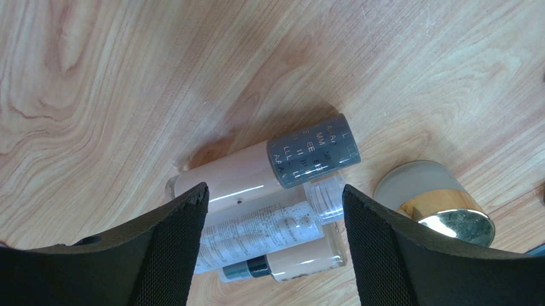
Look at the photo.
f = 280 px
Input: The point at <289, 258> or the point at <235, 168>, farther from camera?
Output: point at <289, 258>
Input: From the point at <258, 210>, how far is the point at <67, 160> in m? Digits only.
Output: 0.134
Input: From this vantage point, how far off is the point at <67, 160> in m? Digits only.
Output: 0.184
